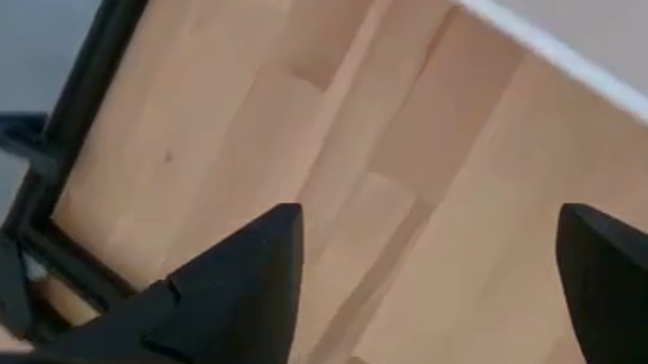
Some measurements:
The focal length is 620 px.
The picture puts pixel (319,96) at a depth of three hundred seventy-nine millimetres.
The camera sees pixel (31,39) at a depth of one thousand four hundred four millimetres.
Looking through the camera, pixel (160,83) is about four hundred twenty millimetres away.
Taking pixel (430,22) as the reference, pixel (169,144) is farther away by seventy-two millimetres.
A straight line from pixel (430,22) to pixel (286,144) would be one hundred sixteen millimetres long.
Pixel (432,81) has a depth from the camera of three hundred fifty-three millimetres.
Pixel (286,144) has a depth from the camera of three hundred ninety millimetres.
